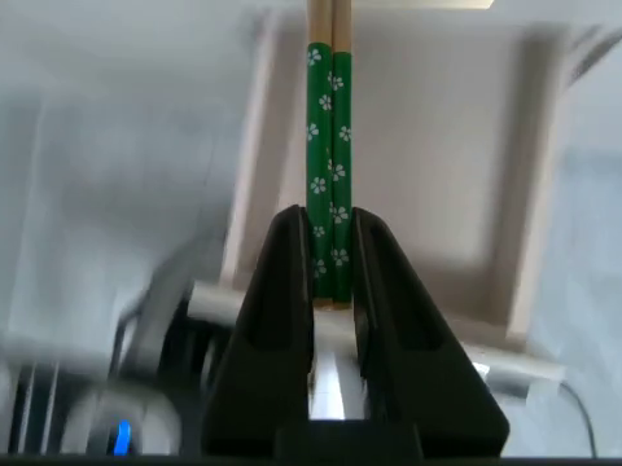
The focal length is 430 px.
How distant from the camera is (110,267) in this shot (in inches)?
45.25

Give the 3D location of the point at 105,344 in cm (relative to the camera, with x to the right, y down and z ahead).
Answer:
(-58.9, 32.1, 118.6)

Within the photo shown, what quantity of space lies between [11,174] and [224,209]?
0.615 m

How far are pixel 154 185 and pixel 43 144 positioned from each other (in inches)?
14.46

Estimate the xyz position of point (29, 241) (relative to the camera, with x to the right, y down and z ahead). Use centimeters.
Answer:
(-83.1, 2.5, 120.7)

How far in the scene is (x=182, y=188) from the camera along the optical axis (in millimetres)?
1049

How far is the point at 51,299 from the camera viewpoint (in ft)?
4.010

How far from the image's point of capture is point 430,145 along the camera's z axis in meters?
0.597

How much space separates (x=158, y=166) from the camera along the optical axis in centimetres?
105.6

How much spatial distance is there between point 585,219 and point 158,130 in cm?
97.0

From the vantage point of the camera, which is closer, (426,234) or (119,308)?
(426,234)

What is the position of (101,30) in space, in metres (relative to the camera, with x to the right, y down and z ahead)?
(-0.255, -0.247, 0.500)

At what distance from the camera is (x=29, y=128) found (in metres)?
1.119

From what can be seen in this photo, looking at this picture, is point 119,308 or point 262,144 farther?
point 119,308

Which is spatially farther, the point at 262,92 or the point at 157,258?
the point at 157,258

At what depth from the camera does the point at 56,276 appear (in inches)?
47.43

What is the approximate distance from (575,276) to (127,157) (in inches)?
42.28

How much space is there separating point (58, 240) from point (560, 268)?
127.0cm

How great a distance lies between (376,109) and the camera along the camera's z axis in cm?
58.7

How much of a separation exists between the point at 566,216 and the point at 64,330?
1.339 meters

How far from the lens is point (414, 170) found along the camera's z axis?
0.606 m
